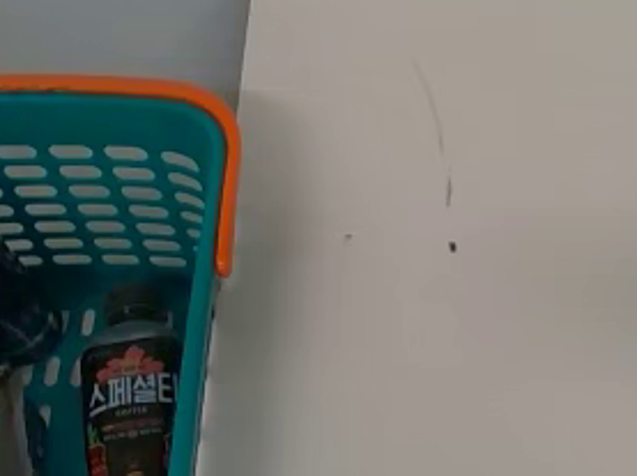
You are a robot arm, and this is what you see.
[request] When you look at this photo, can you tell me which of the two, the point at x=70, y=152 or the point at x=472, y=366, is positioned farther away from the camera that took it?
[reply] point at x=70, y=152
[request] What's the depth to the point at x=136, y=47? Measure in cm. Just the number.
[reply] 69.5
[request] Could you check if the dark bottle seen at x=132, y=415 is closer to the camera than 90 cm? True or false?
[reply] true
